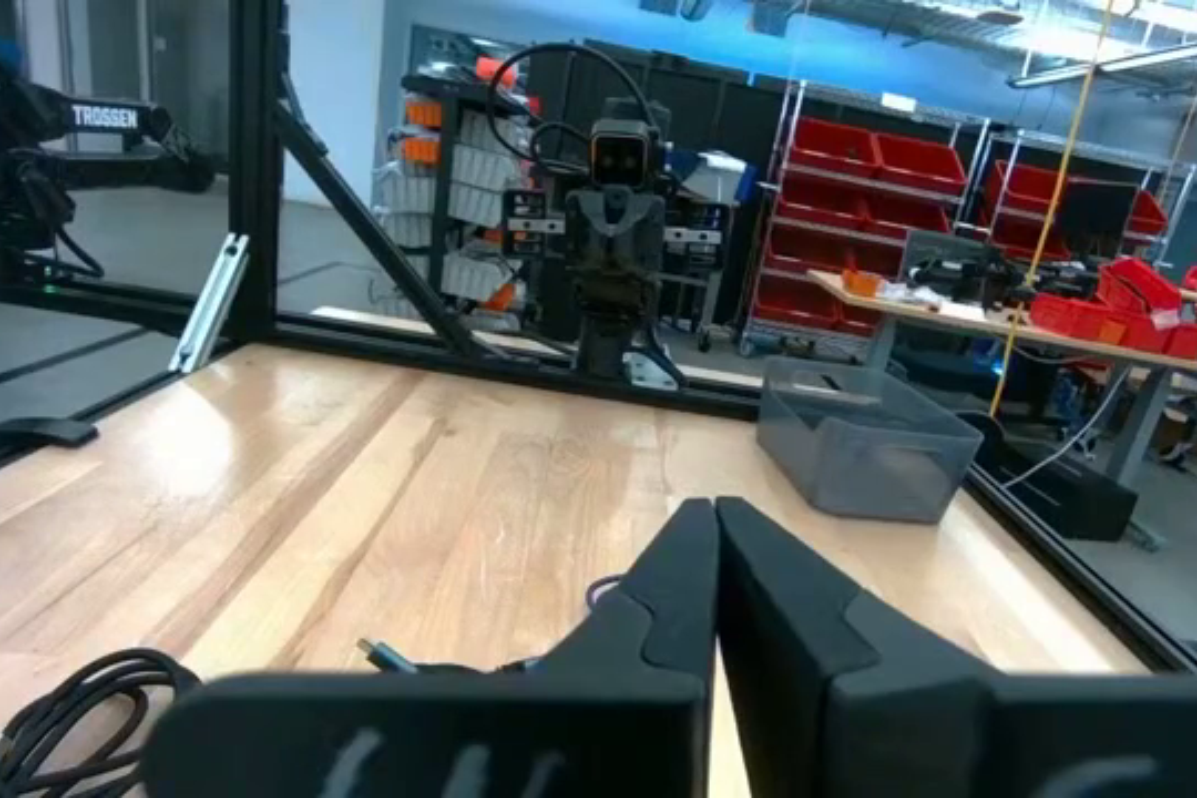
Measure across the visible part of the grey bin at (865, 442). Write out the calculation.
Actual size ≈ 18.7 cm
Edges: (759, 429), (972, 458)
Apparent size = √((972 - 759)² + (458 - 429)²) = 215 px
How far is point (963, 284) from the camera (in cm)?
261.5
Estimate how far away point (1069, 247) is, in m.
3.670
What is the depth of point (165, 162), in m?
0.848
